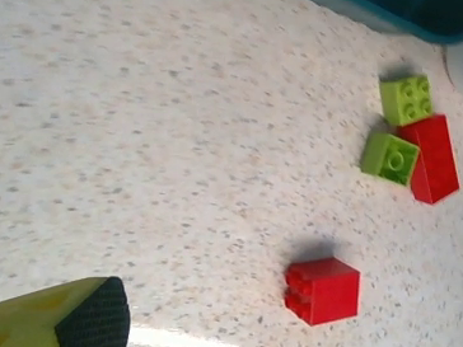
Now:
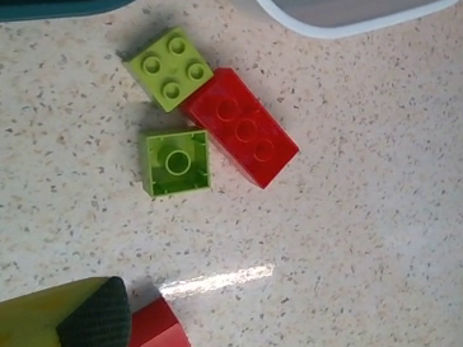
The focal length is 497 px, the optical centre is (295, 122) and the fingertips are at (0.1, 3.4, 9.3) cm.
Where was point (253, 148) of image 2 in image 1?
[435, 175]
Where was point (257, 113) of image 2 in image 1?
[447, 152]
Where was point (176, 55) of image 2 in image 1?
[422, 91]
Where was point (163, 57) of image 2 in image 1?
[413, 89]
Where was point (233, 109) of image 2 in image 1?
[436, 143]
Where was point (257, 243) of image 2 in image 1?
[399, 249]
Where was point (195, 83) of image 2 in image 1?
[424, 114]
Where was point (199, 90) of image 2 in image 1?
[423, 121]
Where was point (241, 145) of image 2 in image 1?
[430, 169]
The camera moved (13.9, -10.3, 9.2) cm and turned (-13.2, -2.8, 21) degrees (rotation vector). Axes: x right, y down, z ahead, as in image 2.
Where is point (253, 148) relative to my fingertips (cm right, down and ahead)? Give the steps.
Match in image 1: (435, 175)
Lens distortion: small
Without the rotation = (435, 175) rotated by (13.2, 2.8, -21) degrees = (452, 2)
Parallax in x = 452 − 253 = 199 px
Pixels from centre = 452 − 295 = 157 px
Depth = (focal length × move right − pixels from centre × move ahead) / parallax = (497 × 13.9 − 157 × 9.2) / 199 = (6908.3 − 1444.4) / 199 = 5463.9 / 199 = 27.5 cm
Right of the camera = (x − centre x) × depth / focal length = (253 − 295) × 27.5 / 497 = -2.3 cm
Down from the camera = (y − centre y) × depth / focal length = (148 − 122) × 27.5 / 497 = 1.4 cm
Offset = (right, down, depth) − fingertips = (-2.3, 1.4, 27.5) − (0.1, 3.4, 9.3) = (-2.4, -2.0, 18.2) cm
Between the fingers? no
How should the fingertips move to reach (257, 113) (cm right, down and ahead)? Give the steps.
Match in image 1: (447, 152)
Lens distortion: small
Without the rotation = (447, 152) rotated by (13.2, 2.8, -21) degrees = (457, -25)
Parallax in x = 457 − 257 = 200 px
Pixels from centre = 457 − 295 = 162 px
Depth = (focal length × move right − pixels from centre × move ahead) / parallax = (497 × 13.9 − 162 × 9.2) / 200 = (6908.3 − 1490.4) / 200 = 5417.9 / 200 = 27.1 cm
Right of the camera = (x − centre x) × depth / focal length = (257 − 295) × 27.1 / 497 = -2.1 cm
Down from the camera = (y − centre y) × depth / focal length = (113 − 122) × 27.1 / 497 = -0.5 cm
Offset = (right, down, depth) − fingertips = (-2.1, -0.5, 27.1) − (0.1, 3.4, 9.3) = (-2.2, -3.9, 17.8) cm
Between the fingers? no
